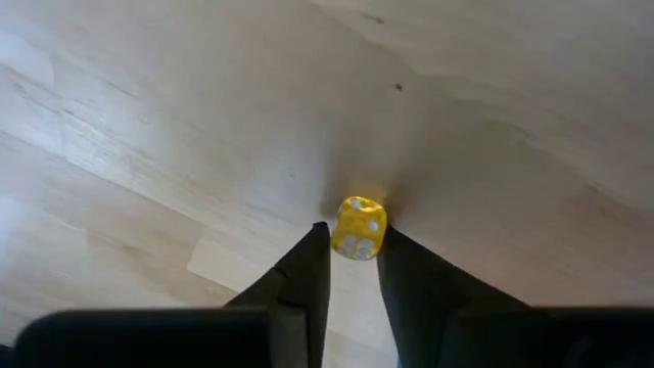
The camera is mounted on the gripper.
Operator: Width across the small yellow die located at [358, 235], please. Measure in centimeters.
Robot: 1.4 cm
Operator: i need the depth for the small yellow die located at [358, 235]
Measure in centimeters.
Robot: 9.7 cm
